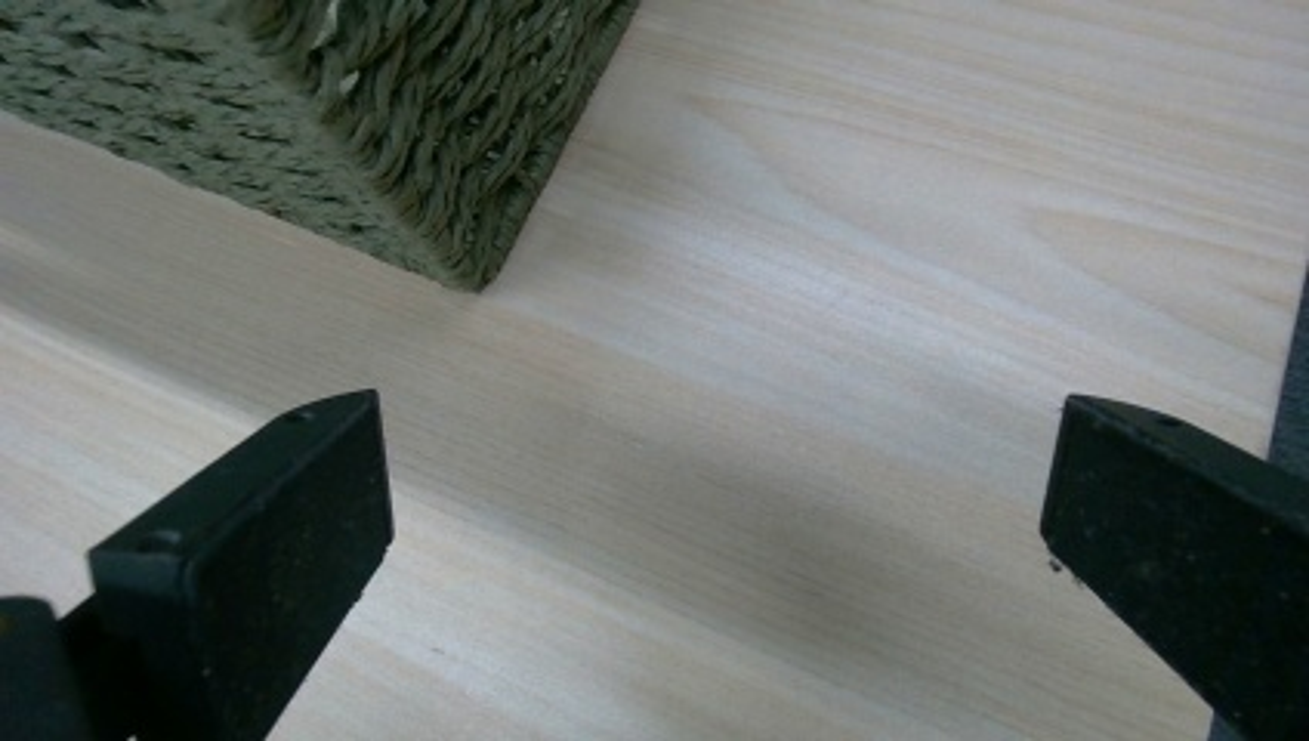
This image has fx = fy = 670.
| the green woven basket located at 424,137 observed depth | 121 millimetres |
